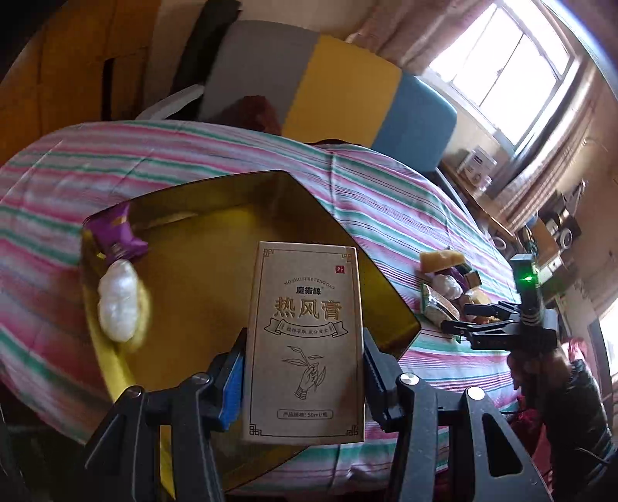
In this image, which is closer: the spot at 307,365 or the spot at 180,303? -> spot at 307,365
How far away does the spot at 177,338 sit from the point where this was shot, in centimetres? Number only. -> 19
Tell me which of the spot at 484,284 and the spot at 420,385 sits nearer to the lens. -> spot at 420,385
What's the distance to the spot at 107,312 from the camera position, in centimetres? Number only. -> 15
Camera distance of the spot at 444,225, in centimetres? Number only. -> 56
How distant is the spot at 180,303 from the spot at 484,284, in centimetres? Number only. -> 67
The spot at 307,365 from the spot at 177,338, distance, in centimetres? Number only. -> 16
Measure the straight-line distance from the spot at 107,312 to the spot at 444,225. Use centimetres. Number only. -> 70
